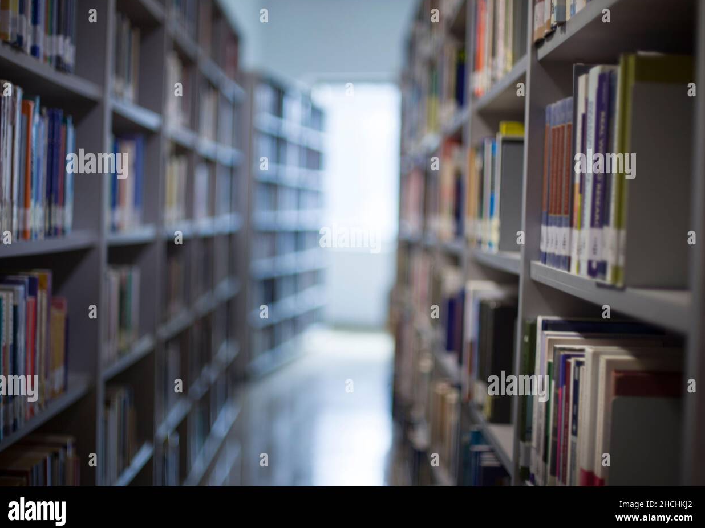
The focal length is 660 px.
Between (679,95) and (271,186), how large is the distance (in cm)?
509

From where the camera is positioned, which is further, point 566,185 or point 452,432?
point 452,432

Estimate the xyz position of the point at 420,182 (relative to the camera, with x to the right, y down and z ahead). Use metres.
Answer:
(0.36, -0.44, 3.56)

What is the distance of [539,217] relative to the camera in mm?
1272

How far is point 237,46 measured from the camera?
4.27 meters

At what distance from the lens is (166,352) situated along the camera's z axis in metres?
2.81

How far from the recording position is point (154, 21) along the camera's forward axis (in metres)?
2.37

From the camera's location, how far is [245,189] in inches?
207

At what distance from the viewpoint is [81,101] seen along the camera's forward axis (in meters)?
1.79

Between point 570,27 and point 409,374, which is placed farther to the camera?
point 409,374

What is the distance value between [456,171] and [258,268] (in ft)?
10.9

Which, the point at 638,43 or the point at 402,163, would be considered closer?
the point at 638,43

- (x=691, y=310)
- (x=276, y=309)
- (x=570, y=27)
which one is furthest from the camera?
(x=276, y=309)

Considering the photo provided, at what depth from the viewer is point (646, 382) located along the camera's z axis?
95 cm

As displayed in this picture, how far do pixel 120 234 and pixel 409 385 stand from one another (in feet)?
6.78

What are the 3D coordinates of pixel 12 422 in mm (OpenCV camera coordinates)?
(-707, 330, 1373)

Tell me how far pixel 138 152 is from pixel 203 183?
1.07 m

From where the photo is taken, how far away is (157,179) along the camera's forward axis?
2.45 m

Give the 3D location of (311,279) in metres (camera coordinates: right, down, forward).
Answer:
(-0.44, 0.17, 7.12)

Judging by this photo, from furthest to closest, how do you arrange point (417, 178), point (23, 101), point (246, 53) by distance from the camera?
point (246, 53) > point (417, 178) > point (23, 101)

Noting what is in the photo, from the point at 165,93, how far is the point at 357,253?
5499mm

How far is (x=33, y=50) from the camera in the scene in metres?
1.48

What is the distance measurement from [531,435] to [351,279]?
6624 millimetres
